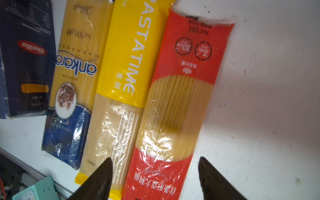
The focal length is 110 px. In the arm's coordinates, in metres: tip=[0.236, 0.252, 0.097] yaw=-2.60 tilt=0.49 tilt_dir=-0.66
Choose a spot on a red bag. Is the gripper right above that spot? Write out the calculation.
Red bag: pixel (186, 78)
Spot straight below the gripper: (164, 138)
Offset right in the picture ≈ 0.030 m
Offset up in the picture ≈ 0.077 m
Picture right, in the arm's axes = (cos(yaw), sin(yaw)) = (cos(-2.60), sin(-2.60)) = (-0.857, -0.516)
Picture up, in the arm's axes = (-sin(yaw), cos(yaw)) = (0.516, -0.857)
Move = offset right * picture right + offset up * picture up = 0.030 * (-0.857, -0.516) + 0.077 * (0.516, -0.857) = (0.014, -0.081) m
Goal = tip + move = (0.236, 0.252) + (0.014, -0.081) = (0.250, 0.171) m
Distance to move = sqrt(0.014^2 + (-0.081)^2) = 0.082 m
Lined up (within 0.02 m)? 0.082 >= 0.02, so no
